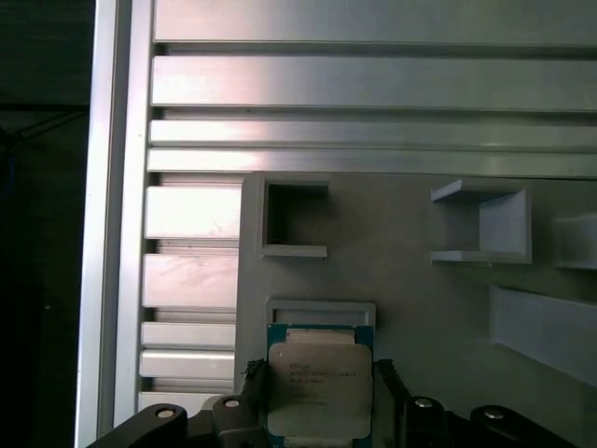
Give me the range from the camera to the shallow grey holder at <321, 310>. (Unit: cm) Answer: It's 19.5 cm away.
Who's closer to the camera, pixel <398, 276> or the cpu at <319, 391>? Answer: The cpu at <319, 391> is closest.
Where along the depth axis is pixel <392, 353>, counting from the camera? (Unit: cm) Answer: Depth: 20.5 cm.
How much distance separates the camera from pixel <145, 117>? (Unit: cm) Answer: 22.2 cm.
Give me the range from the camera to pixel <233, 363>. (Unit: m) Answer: 0.212 m.
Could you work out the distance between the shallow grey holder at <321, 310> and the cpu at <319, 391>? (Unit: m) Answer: Straight line: 0.052 m.
